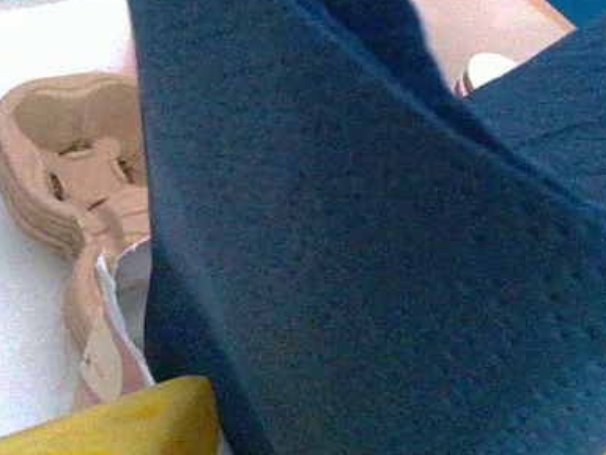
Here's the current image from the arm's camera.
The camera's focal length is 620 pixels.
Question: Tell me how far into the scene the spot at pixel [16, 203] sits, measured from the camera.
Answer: 351 millimetres

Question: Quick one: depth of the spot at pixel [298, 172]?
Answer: 59 millimetres

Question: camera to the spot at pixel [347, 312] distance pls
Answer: 63 millimetres

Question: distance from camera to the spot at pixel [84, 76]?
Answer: 392 millimetres

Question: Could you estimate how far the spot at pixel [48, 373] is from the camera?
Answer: 366 millimetres

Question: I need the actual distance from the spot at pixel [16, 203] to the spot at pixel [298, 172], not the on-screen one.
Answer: 331 millimetres

